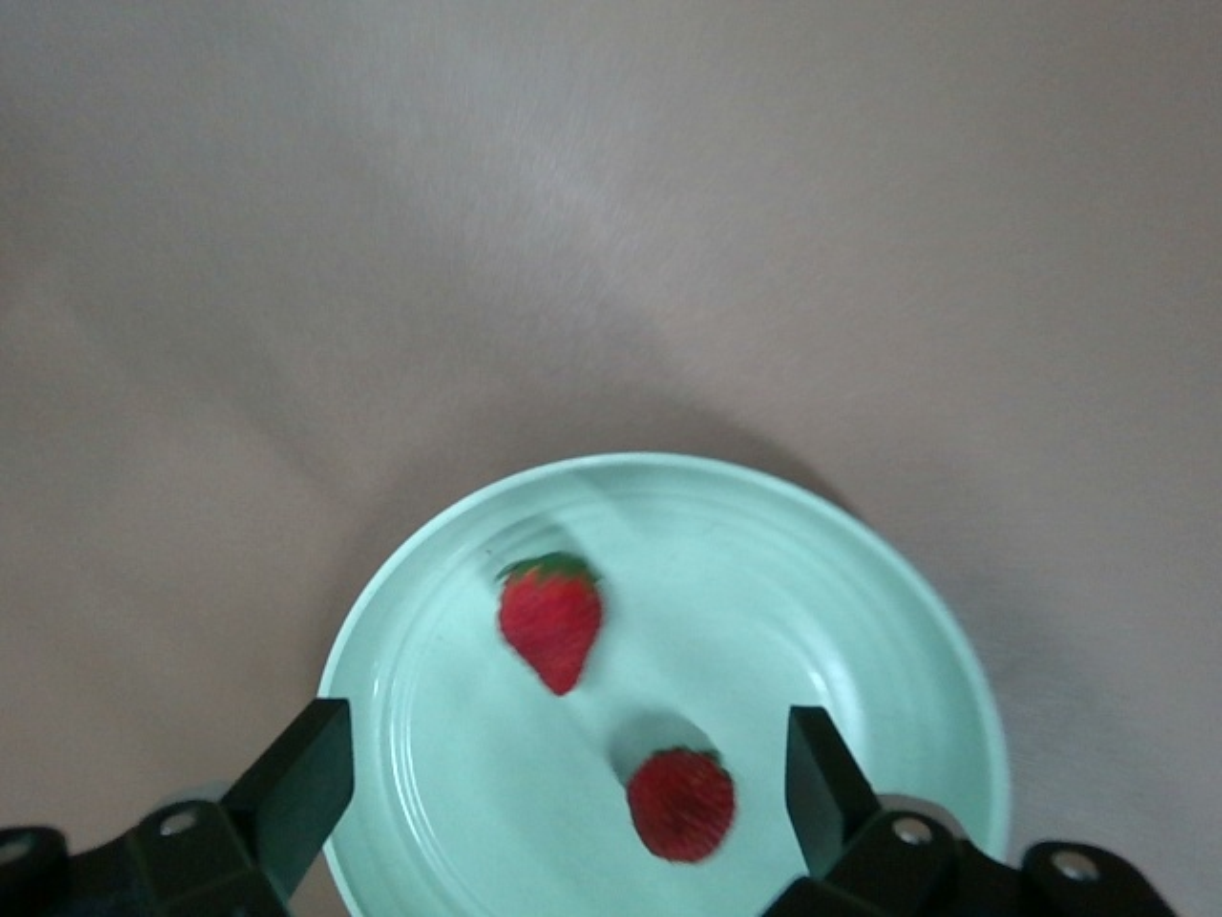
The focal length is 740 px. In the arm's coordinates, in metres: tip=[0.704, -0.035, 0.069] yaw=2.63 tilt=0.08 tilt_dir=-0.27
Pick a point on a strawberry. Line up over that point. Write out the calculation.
Strawberry: at (548, 619)
Spot straight below the gripper: (597, 652)
Offset right in the image ≈ -0.014 m
Offset up in the image ≈ 0.012 m
Image right, in the arm's axes = (cos(yaw), sin(yaw)) = (cos(2.63), sin(2.63)) = (-0.872, 0.490)
Image up, in the arm's axes = (-sin(yaw), cos(yaw)) = (-0.490, -0.872)
Move = offset right × image right + offset up × image up = -0.014 × (-0.872, 0.490) + 0.012 × (-0.490, -0.872) = (0.006, -0.017) m
New position = tip + move = (0.704, -0.035) + (0.006, -0.017) = (0.710, -0.052) m
Length of the move = √(0.006² + (-0.017)²) = 0.018 m
Lined up before moving (within 0.02 m)? 0.018 < 0.02, so yes
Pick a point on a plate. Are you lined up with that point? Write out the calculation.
Plate: at (757, 602)
Spot straight below the gripper: (597, 652)
Offset right in the image ≈ 0.048 m
Offset up in the image ≈ 0.014 m
Image right, in the arm's axes = (cos(yaw), sin(yaw)) = (cos(2.63), sin(2.63)) = (-0.872, 0.490)
Image up, in the arm's axes = (-sin(yaw), cos(yaw)) = (-0.490, -0.872)
Move = offset right × image right + offset up × image up = 0.048 × (-0.872, 0.490) + 0.014 × (-0.490, -0.872) = (-0.049, 0.011) m
New position = tip + move = (0.704, -0.035) + (-0.049, 0.011) = (0.655, -0.024) m
Length of the move = √((-0.049)² + 0.011²) = 0.050 m
Lined up (within 0.02 m)? 0.050 ≥ 0.02, so no
